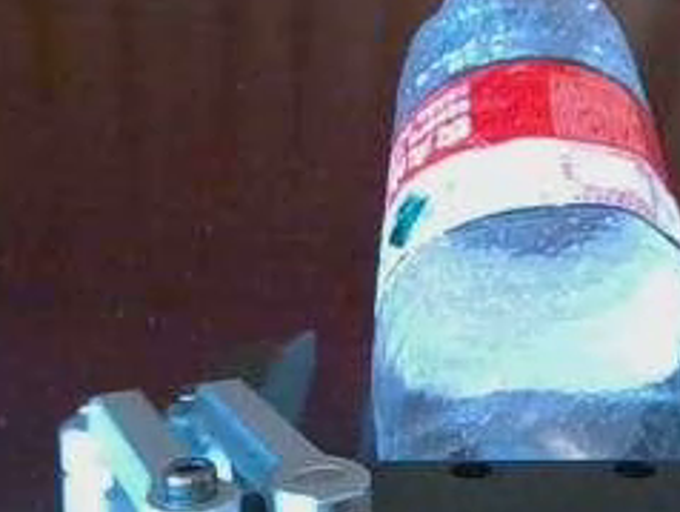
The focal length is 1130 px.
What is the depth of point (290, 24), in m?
0.41
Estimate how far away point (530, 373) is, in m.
0.22
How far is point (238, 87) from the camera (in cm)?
36.7
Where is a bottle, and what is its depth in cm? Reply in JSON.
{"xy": [538, 276], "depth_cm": 22.0}
